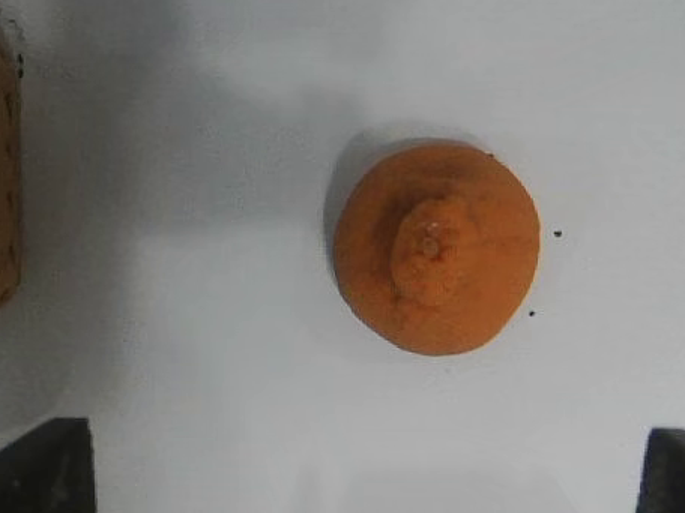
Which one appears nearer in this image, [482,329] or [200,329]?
[482,329]

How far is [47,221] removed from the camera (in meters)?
0.371

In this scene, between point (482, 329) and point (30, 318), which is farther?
point (30, 318)

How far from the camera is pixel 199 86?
36.1 cm

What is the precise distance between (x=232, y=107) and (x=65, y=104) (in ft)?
0.265

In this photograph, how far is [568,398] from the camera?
0.327 meters

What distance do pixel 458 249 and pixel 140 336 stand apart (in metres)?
0.163

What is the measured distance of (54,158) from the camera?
14.61 inches

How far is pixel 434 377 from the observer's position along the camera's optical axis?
1.107ft

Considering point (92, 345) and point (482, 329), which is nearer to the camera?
point (482, 329)

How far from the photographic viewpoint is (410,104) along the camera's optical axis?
0.345 metres

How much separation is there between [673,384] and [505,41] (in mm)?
164

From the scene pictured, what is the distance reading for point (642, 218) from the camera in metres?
0.326

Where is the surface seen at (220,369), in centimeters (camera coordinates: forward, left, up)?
(35.3, 5.6, -5.2)

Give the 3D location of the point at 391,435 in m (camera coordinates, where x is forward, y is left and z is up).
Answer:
(0.339, -0.022, -0.080)

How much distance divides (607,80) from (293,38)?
5.51 inches

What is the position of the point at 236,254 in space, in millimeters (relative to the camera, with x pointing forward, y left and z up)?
(354, 48, 1)

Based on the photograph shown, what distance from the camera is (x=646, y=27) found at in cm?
33.0

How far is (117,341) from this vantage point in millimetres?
362

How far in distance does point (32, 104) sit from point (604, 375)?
290mm

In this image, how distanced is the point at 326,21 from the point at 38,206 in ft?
0.526
